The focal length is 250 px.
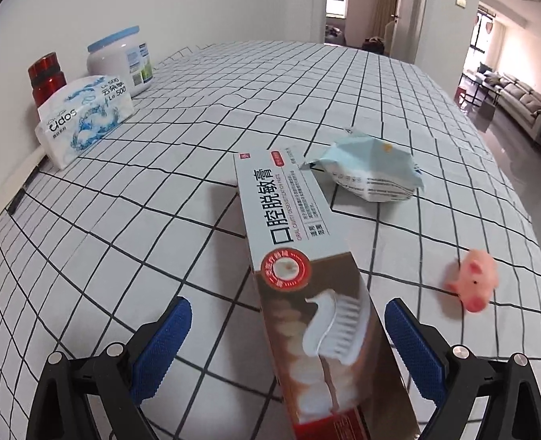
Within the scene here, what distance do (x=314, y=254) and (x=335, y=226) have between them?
22 millimetres

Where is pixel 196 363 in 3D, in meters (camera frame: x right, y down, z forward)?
(-0.044, 0.081, 0.118)

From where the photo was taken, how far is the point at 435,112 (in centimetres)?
34.3

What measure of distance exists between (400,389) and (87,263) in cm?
23.0

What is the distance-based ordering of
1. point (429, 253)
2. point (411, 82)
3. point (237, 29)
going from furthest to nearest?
point (237, 29), point (411, 82), point (429, 253)

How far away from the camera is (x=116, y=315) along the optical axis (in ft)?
0.443

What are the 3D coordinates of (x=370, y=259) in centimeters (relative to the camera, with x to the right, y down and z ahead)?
(7.0, 2.7, 15.9)

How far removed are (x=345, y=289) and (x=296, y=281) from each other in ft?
0.078

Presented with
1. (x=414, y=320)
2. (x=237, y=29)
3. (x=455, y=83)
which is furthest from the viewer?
(x=455, y=83)

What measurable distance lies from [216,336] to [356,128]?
272 mm

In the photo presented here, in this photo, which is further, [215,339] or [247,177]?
[247,177]

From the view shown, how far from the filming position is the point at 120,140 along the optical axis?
28.8cm

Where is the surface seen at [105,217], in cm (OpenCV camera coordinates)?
(-15.7, -0.4, 19.4)

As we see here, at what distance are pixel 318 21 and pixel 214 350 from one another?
7.208ft

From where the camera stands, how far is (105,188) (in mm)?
222

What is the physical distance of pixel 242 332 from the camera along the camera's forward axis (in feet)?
0.430

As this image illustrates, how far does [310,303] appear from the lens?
106 millimetres

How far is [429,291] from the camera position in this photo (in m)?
0.139

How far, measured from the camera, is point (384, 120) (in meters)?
0.298

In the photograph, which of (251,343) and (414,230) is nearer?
(251,343)

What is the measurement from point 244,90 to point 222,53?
0.411 m

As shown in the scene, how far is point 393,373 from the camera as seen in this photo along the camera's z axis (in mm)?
81

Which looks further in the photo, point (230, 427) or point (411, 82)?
point (411, 82)
